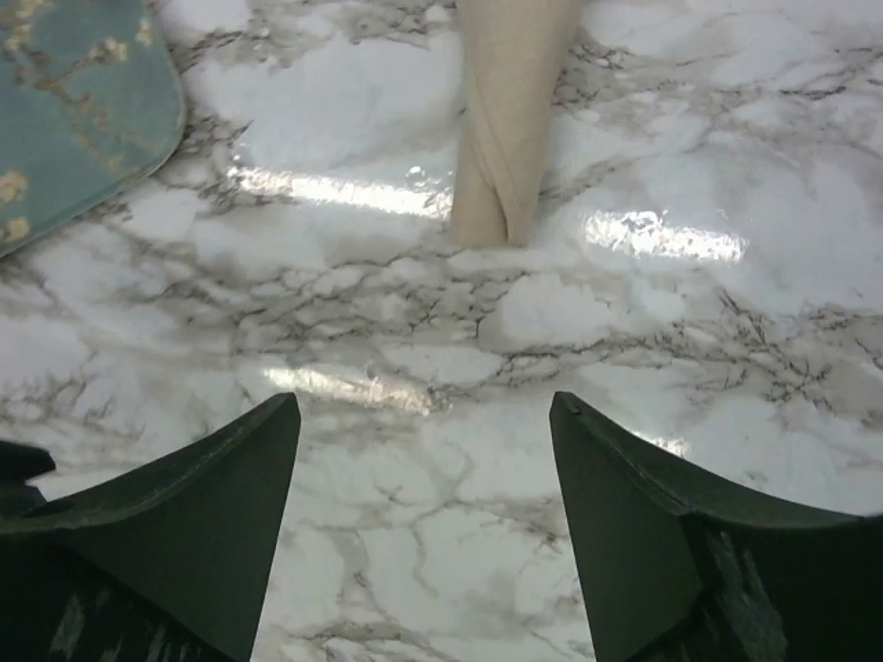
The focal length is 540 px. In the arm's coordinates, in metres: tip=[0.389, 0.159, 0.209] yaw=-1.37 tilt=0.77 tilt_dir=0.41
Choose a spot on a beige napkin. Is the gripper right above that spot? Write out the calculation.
Beige napkin: at (516, 40)
Where the gripper would land: (496, 327)
Gap right in the image ≈ 0.014 m
Gap up in the image ≈ 0.149 m
Image right, in the arm's axes = (cos(yaw), sin(yaw)) = (cos(-1.37), sin(-1.37)) = (0.199, -0.980)
Image up, in the arm's axes = (-sin(yaw), cos(yaw)) = (0.980, 0.199)
Move = gap right · image right + gap up · image up = 0.014 · (0.199, -0.980) + 0.149 · (0.980, 0.199) = (0.149, 0.016) m
Target = tip + move = (0.389, 0.159) + (0.149, 0.016) = (0.538, 0.175) m
Length of the move = √(0.149² + 0.016²) = 0.150 m
Lined up (within 0.02 m)? 0.150 ≥ 0.02, so no
